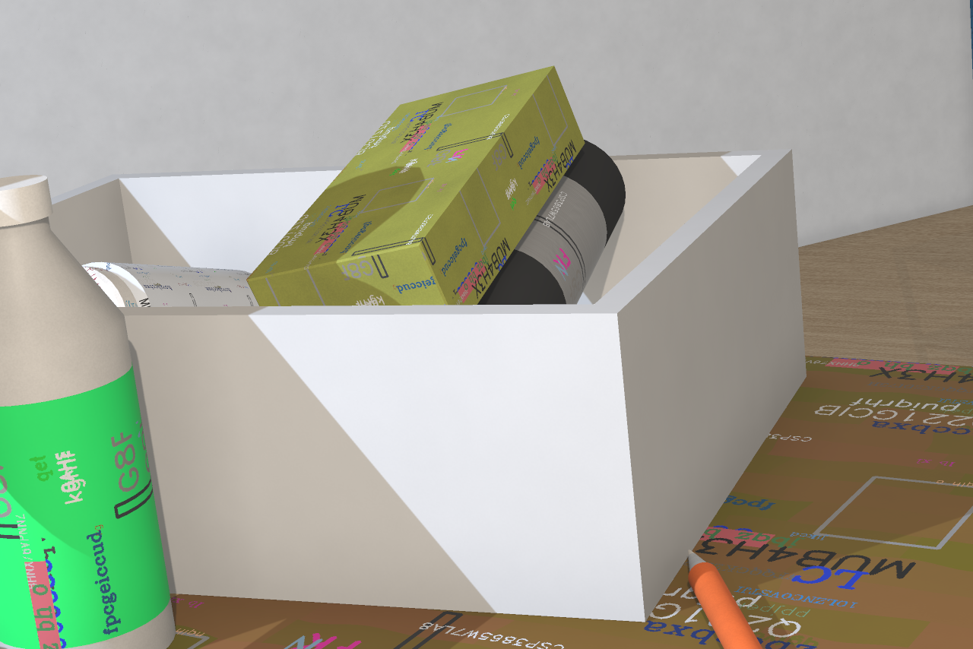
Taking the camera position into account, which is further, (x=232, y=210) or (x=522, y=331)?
(x=232, y=210)

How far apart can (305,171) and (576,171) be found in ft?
0.619

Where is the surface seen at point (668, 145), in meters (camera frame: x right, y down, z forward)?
(0.374, -0.368, 3.792)

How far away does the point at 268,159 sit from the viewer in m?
3.388

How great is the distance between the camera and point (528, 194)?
0.832m

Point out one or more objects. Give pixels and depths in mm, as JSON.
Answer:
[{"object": "box", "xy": [429, 201], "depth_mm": 779}]

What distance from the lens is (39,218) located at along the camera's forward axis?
2.195 ft

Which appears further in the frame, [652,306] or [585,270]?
[585,270]

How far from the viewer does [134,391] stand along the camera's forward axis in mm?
696

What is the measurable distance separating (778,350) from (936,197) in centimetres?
338.4

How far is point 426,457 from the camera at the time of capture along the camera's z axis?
70.3 cm

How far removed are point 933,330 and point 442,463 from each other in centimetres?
271.1

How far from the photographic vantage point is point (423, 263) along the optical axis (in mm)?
744

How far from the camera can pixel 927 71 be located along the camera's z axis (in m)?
4.075

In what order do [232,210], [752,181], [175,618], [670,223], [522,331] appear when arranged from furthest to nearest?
1. [232,210]
2. [670,223]
3. [752,181]
4. [175,618]
5. [522,331]

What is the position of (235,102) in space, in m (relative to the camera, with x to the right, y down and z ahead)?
(-0.455, -0.402, 3.338)

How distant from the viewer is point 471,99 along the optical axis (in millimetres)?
880

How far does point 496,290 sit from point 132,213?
337 mm
